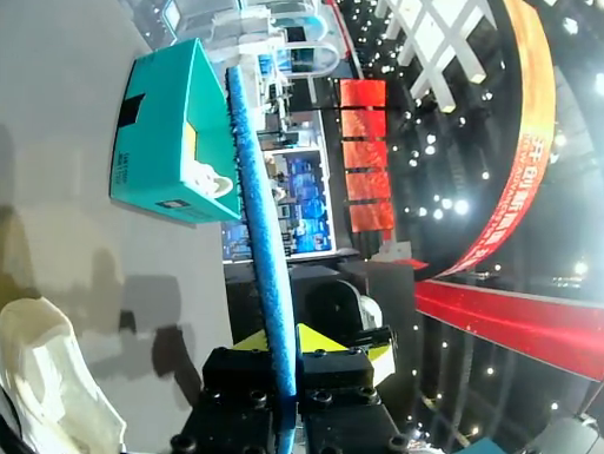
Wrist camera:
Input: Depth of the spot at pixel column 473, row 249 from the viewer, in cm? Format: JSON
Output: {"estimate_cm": 403.7}
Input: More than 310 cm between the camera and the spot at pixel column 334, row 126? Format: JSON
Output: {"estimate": true}
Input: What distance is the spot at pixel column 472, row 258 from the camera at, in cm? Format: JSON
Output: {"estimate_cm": 420.4}
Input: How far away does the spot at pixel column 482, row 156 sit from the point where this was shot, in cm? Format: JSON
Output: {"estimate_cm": 398.9}
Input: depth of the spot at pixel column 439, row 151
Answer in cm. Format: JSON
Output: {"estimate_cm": 517.0}
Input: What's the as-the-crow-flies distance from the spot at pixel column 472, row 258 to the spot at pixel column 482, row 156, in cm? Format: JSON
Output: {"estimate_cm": 212.3}
